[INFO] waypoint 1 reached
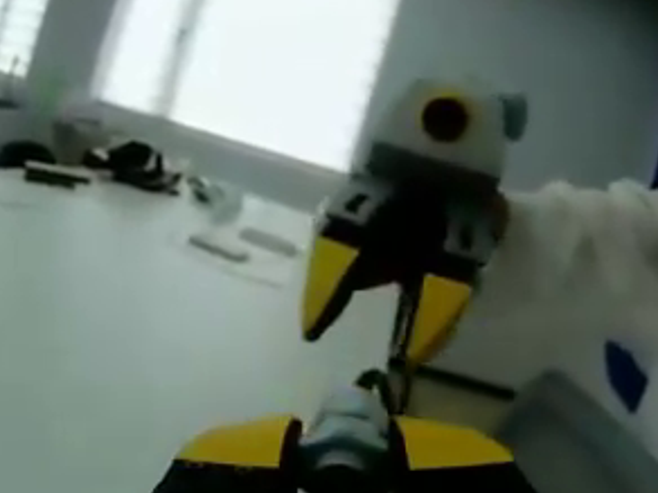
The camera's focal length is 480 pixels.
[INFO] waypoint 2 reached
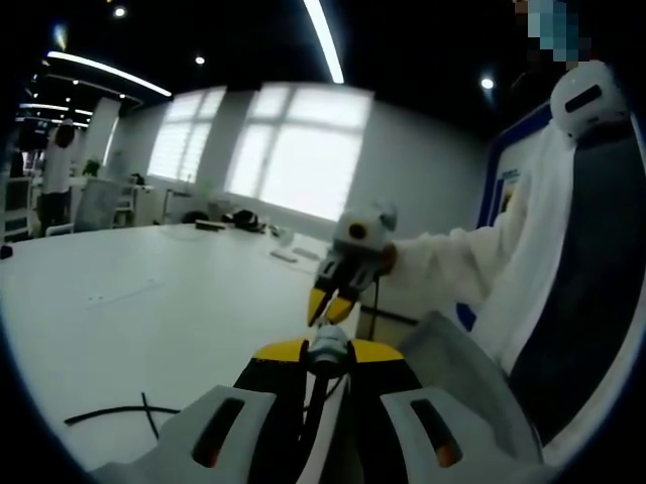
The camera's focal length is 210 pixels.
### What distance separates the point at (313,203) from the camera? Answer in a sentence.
It's 2.45 m away.

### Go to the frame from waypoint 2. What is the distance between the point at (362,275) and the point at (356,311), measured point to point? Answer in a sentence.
My estimate is 0.51 m.

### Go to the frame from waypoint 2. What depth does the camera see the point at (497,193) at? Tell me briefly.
Around 1.69 m.

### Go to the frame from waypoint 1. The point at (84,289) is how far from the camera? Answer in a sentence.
It's 0.70 m away.

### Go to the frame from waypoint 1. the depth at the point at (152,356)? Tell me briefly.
0.59 m, roughly.

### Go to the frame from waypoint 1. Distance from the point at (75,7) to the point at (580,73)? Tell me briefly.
Estimated: 3.02 m.

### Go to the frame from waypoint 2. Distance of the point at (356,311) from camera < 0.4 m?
No.

